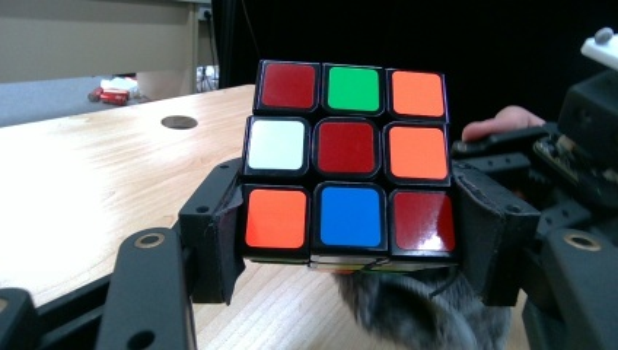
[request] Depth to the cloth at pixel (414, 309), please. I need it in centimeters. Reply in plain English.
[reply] From the lens, the cloth at pixel (414, 309) is about 13 centimeters away.
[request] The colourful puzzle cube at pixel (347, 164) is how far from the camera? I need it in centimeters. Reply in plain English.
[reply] The z-distance from the camera to the colourful puzzle cube at pixel (347, 164) is 9 centimeters.
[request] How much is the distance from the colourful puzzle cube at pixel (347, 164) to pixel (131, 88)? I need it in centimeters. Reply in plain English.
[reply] Taking depth into account, the colourful puzzle cube at pixel (347, 164) and pixel (131, 88) are 236 centimeters apart.
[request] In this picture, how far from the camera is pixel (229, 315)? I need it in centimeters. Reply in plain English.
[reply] The z-distance from the camera to pixel (229, 315) is 21 centimeters.
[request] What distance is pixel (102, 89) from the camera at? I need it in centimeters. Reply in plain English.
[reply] The camera sees pixel (102, 89) at a depth of 198 centimeters.
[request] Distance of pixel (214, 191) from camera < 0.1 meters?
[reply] yep
